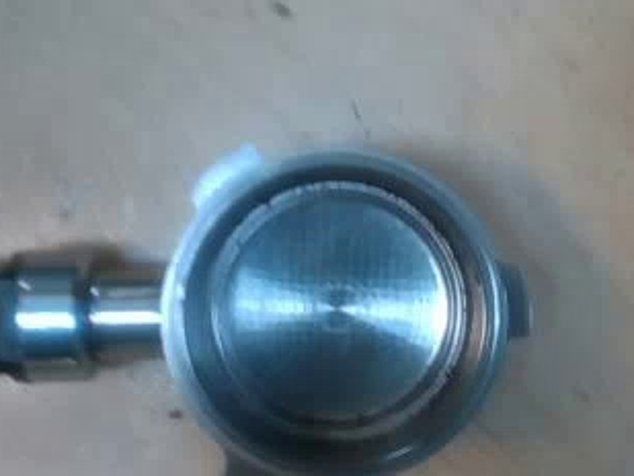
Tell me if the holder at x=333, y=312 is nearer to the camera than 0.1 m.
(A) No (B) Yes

A

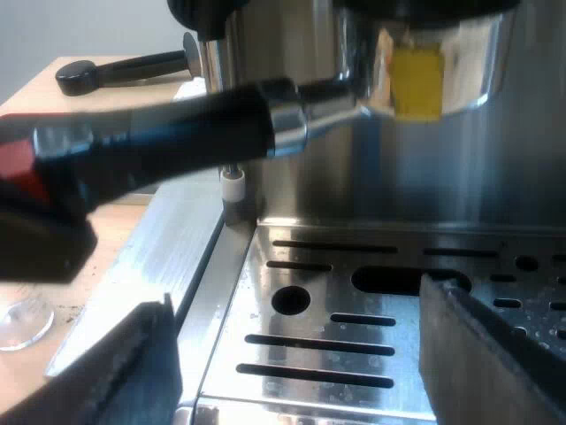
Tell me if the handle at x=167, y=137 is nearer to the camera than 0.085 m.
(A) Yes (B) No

B

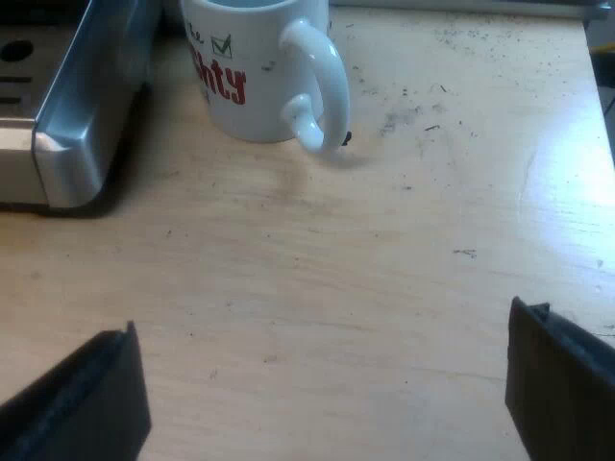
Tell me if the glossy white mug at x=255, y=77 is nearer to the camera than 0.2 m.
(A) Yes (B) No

B

